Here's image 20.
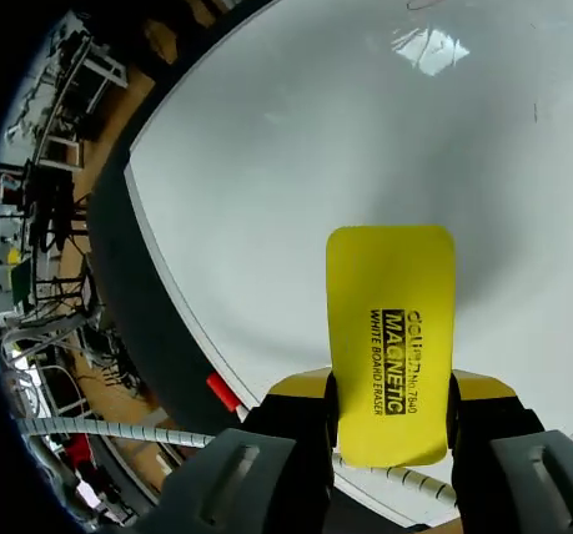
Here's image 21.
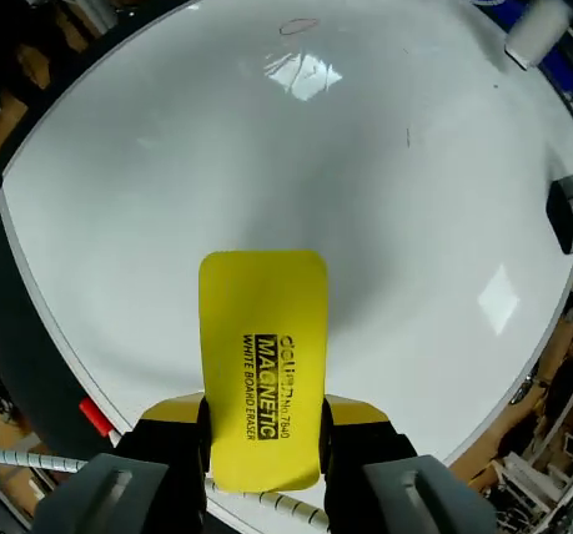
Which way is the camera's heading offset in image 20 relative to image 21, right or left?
left
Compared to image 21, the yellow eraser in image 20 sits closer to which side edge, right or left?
right
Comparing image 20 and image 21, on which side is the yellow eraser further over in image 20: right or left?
right
